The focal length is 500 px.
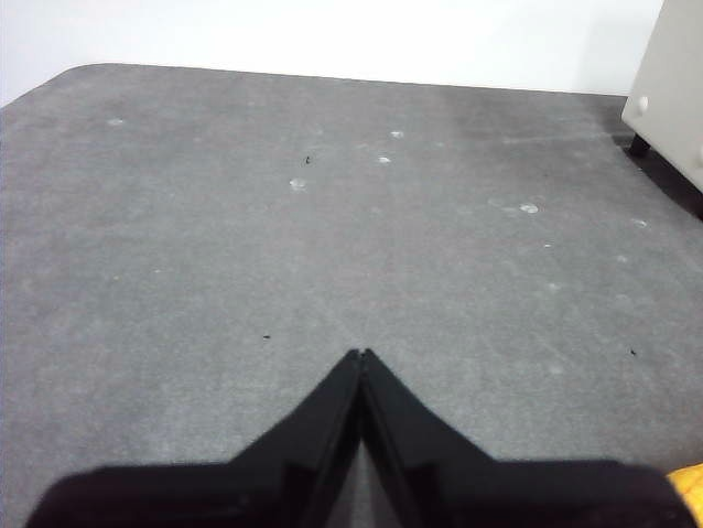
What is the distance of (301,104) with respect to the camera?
2.010 feet

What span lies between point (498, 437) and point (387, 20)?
1.923ft

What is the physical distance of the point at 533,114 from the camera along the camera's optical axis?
0.636 meters

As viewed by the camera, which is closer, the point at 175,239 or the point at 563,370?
the point at 563,370

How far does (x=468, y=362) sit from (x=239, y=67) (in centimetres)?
57.3

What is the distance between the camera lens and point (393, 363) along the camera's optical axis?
282 mm

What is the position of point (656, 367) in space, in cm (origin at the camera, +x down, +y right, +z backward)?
(6.0, 17.8, -29.0)

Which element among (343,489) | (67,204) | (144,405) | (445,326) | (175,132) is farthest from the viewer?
(175,132)

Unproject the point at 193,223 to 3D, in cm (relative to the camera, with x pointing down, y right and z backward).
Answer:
(-3.1, -12.0, -38.4)

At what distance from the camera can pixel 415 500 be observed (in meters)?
0.064

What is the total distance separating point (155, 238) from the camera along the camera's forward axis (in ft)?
1.198

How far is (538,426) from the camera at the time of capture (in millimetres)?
253

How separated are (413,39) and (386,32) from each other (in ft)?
0.127

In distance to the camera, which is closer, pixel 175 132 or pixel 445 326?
pixel 445 326

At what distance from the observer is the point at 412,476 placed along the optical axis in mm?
66

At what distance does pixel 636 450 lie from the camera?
0.245 m

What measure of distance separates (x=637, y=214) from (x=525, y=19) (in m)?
0.367

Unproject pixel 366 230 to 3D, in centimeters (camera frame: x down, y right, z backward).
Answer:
(-2.6, 1.2, -39.0)

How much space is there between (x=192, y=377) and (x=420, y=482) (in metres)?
0.227

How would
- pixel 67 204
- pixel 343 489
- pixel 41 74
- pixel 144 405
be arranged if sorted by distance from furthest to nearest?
pixel 41 74, pixel 67 204, pixel 144 405, pixel 343 489

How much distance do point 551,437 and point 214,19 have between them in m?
0.644

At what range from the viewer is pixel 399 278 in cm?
34.4

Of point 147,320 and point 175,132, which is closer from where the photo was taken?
point 147,320
